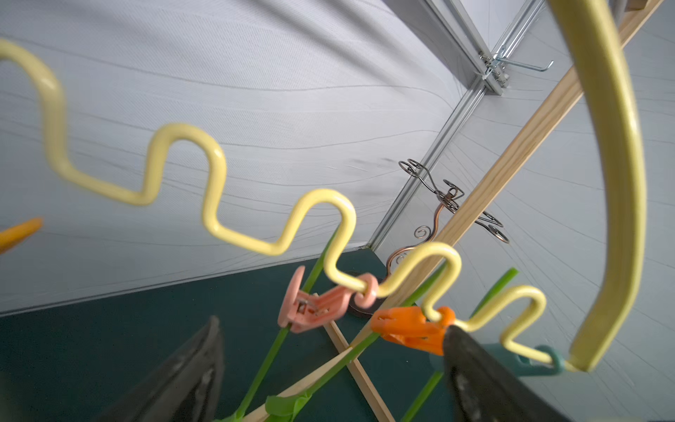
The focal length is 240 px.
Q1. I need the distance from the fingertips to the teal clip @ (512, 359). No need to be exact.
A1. 6 inches

